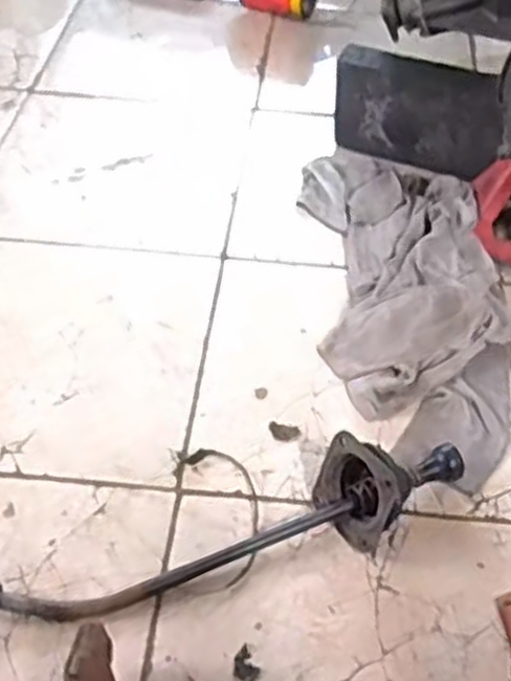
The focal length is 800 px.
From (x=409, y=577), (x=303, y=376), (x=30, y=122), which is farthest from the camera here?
(x=30, y=122)

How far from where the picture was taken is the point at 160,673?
753 millimetres

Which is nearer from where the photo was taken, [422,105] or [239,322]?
[239,322]

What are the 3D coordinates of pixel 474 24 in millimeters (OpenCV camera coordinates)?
(318, -455, 1179)

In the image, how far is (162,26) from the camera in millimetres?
1551

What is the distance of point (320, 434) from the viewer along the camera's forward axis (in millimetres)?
953

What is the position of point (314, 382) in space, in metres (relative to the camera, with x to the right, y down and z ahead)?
(0.075, 0.054, 1.006)

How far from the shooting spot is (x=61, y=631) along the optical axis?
2.574 ft

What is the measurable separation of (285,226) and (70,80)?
50.9 cm

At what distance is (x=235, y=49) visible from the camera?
1.53 m

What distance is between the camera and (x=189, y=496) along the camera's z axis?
891mm

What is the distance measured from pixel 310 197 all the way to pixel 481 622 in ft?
2.24

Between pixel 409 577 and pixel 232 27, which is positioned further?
pixel 232 27

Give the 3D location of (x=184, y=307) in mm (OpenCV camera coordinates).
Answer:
(-95, -44, 1089)

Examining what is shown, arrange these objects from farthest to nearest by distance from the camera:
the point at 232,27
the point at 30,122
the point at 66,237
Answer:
the point at 232,27 > the point at 30,122 > the point at 66,237

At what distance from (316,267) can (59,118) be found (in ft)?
1.72

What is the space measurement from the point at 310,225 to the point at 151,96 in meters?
0.41

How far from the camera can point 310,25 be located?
1.56m

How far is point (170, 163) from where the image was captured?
1287mm

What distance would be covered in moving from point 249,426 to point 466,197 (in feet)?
1.54

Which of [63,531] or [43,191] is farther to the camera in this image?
[43,191]

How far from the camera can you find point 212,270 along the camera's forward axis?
45.11 inches

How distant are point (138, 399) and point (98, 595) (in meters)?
0.25
